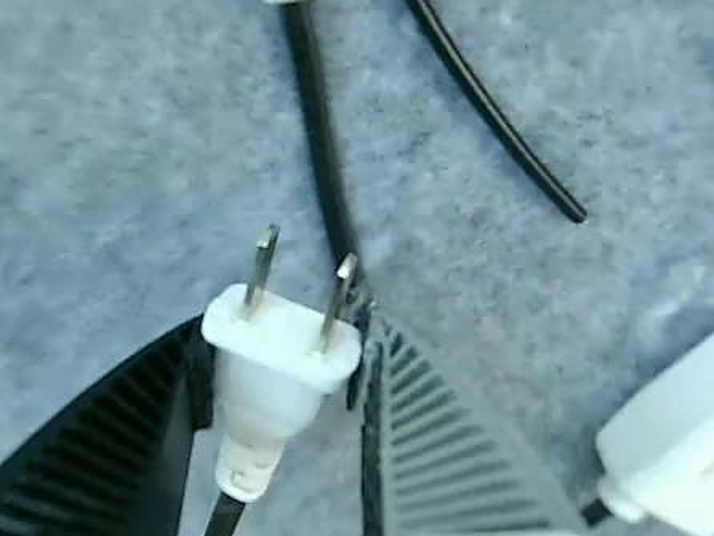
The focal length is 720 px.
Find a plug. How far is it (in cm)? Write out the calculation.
Position in the image: (285, 356)
Edges: (206, 312), (323, 399)
Apparent size = sqrt((323 - 206)^2 + (399 - 312)^2) = 146 px
True size: about 2.4 cm
Distance from the camera = focal length * true size / apparent size = 720 * 2.4 / 146 = 11.8 cm
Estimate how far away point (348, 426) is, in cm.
16.7
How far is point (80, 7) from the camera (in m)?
0.129
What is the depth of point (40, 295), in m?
0.156
